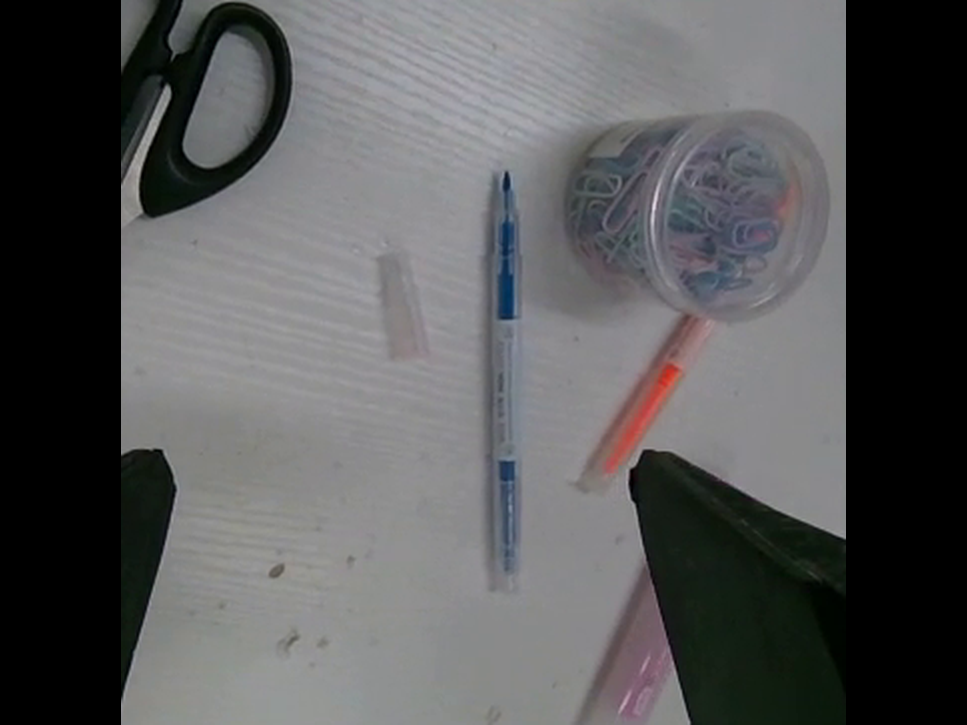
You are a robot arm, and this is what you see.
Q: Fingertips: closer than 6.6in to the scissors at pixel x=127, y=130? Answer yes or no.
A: Yes
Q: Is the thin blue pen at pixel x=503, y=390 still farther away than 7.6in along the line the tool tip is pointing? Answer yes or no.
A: No
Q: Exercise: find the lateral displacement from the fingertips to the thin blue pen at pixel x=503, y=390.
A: 1.2in right
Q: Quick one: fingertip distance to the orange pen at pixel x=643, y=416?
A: 6.1in
